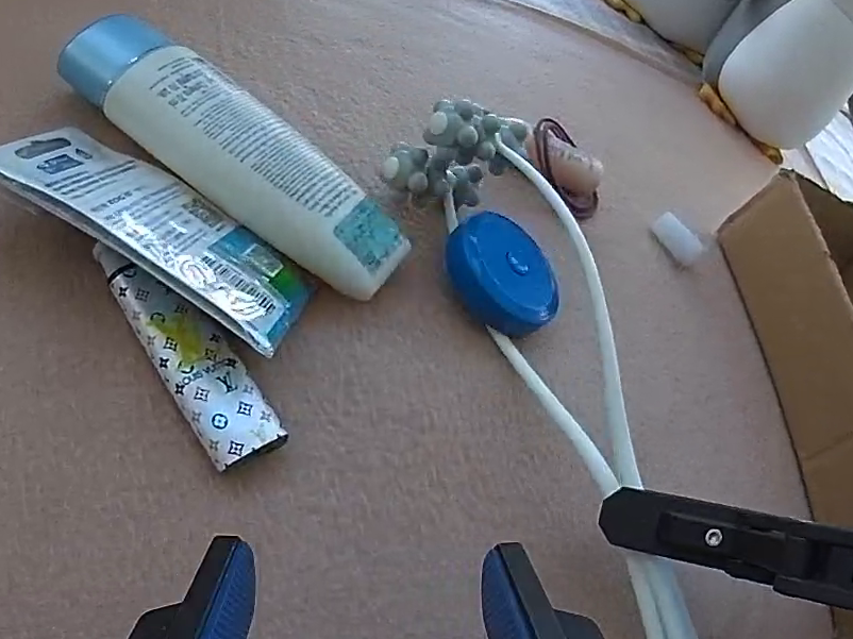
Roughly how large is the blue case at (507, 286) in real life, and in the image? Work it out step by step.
Real size ≈ 5.0 cm
Endpoints: (460, 220), (538, 329)
Size in the image = √((538 - 460)² + (329 - 220)²) = 134 px
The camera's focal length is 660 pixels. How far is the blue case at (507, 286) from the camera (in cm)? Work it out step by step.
Depth = focal length × real size / size in the image = 660 × 5.0 / 134 = 24.6 cm
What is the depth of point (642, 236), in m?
0.316
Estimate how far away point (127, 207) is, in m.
0.177
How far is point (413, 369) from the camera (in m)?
0.221
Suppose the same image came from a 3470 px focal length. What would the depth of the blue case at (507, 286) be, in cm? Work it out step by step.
Depth = focal length × real size / size in the image = 3470 × 5.0 / 134 = 129.5 cm
